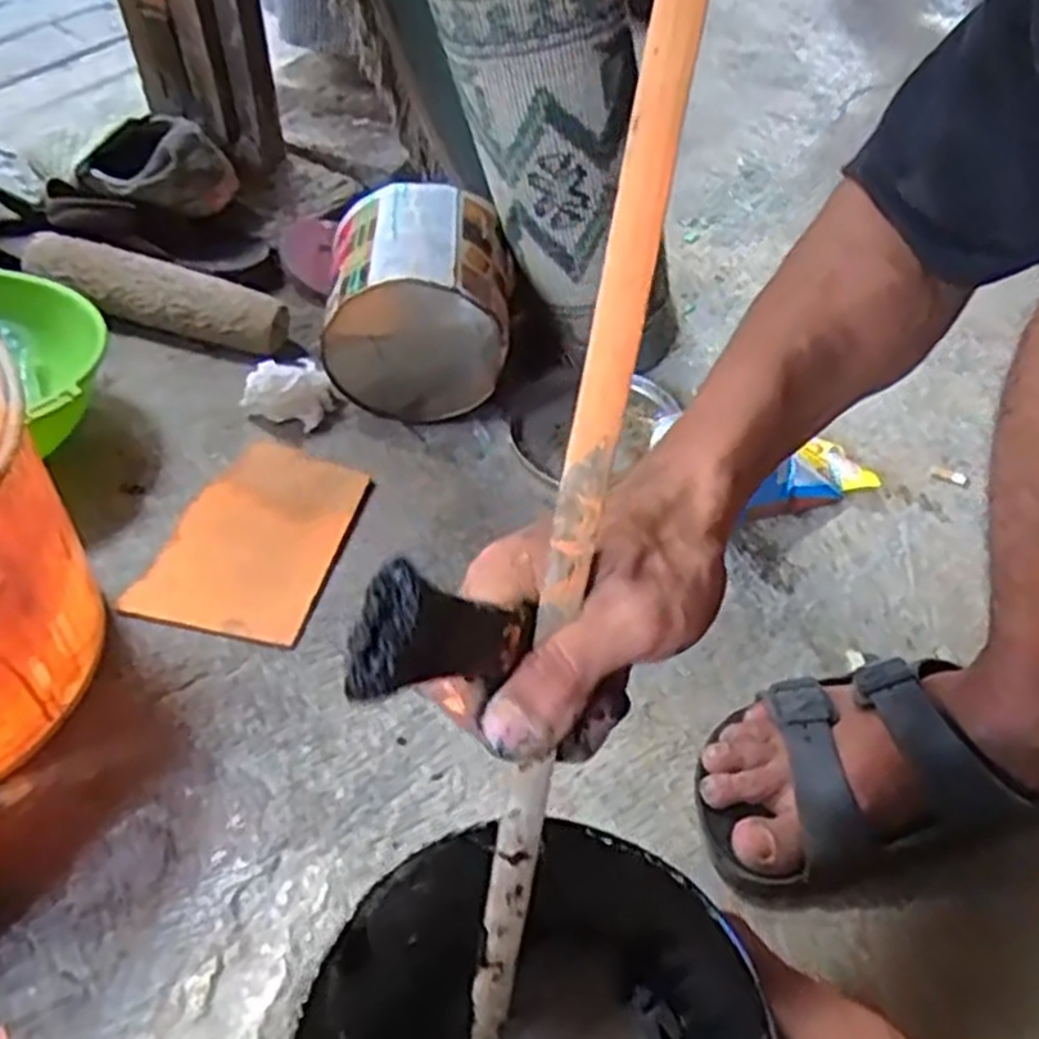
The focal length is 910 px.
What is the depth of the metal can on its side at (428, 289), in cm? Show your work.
Opposite edges: (417, 182), (417, 425)
Actual size ≈ 21.0 cm
Apparent size = 425 - 182 = 243 px
Depth = focal length × actual size / apparent size = 910 × 21.0 / 243 = 78.6 cm
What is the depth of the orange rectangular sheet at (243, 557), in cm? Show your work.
Opposite edges: (293, 447), (201, 633)
Actual size ≈ 14.8 cm
Apparent size = √((293 - 201)² + (633 - 447)²) = 208 px
Depth = focal length × actual size / apparent size = 910 × 14.8 / 208 = 64.8 cm
